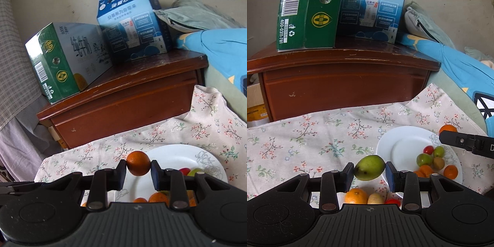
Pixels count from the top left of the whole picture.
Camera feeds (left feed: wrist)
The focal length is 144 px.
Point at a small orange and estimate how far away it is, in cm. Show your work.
Position in the image: (138, 163)
Edges: (132, 152), (144, 174)
Size in the image = √((144 - 132)² + (174 - 152)²) = 25 px
Actual size ≈ 2.5 cm
Distance from the camera = focal length × actual size / size in the image = 144 × 2.5 / 25 = 14.4 cm
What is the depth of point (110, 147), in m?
0.38
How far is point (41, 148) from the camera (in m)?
0.55
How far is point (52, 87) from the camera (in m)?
0.32
